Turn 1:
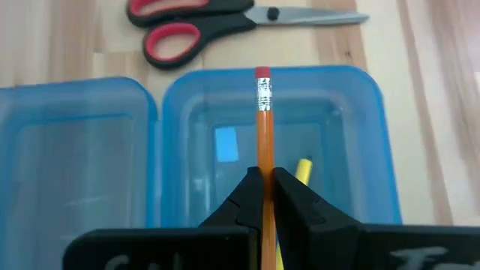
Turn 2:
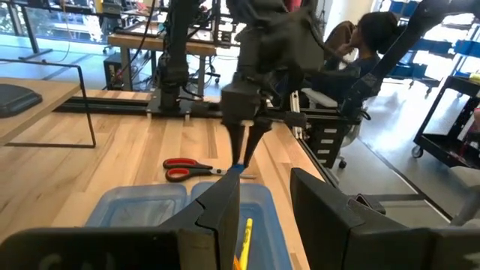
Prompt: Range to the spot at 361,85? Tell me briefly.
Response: I'd estimate 784 mm.

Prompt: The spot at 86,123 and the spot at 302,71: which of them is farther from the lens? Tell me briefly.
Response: My answer is the spot at 86,123.

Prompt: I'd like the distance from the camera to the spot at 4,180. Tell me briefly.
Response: It's roughly 423 mm from the lens.

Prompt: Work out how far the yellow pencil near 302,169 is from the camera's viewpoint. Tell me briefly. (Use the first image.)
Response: Approximately 172 mm.

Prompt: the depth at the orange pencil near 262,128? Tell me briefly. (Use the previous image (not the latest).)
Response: About 102 mm.

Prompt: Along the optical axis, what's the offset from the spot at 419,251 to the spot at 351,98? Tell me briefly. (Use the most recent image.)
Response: 788 mm, approximately.

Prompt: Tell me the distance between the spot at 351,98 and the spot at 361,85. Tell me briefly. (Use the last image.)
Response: Estimated: 57 mm.

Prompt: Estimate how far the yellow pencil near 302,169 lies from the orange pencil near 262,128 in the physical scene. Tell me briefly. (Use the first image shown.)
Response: Approximately 81 mm.

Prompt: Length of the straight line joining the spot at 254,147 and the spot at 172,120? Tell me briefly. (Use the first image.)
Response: Somewhere around 61 mm.

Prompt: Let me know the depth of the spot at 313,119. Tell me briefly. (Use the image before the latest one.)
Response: It's 180 mm away.

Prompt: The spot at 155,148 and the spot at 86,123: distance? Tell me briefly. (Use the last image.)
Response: They're about 215 mm apart.

